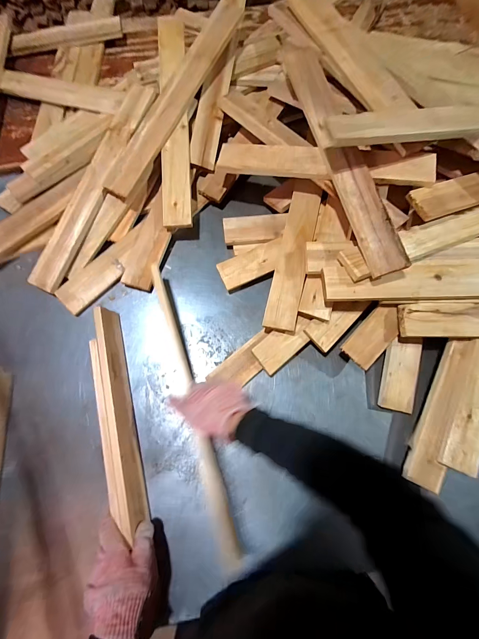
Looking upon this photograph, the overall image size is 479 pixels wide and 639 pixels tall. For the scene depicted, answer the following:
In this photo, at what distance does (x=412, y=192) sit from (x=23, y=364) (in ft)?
2.61

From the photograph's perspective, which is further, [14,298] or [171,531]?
[14,298]

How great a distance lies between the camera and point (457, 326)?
49.6 cm

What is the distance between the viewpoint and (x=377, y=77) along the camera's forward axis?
52.0cm

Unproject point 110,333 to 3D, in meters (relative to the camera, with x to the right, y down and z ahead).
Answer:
(-0.245, 0.027, 0.540)

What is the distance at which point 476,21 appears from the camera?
2.852 feet

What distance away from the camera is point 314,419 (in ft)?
1.74

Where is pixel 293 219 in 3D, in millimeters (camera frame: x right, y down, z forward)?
(111, -204, 578)

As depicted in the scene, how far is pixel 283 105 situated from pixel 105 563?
3.028ft

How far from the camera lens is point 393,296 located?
497 millimetres

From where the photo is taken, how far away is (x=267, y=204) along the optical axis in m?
0.64

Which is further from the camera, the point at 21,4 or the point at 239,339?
the point at 21,4

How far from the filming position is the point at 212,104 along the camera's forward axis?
63.8cm

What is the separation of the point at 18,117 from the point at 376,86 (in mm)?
839

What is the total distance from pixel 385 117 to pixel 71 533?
3.002 feet

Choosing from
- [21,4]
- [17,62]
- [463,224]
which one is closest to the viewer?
[463,224]

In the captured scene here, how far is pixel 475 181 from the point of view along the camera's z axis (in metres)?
0.52

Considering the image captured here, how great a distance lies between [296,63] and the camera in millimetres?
561

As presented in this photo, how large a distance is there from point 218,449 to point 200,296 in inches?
11.92

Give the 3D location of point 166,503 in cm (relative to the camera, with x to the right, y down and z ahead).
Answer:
(-12.6, 31.8, 49.0)

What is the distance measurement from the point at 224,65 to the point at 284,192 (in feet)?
1.14

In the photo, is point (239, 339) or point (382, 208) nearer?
point (382, 208)

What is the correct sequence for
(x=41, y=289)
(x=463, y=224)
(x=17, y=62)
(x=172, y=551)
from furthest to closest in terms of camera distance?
(x=17, y=62) → (x=41, y=289) → (x=463, y=224) → (x=172, y=551)
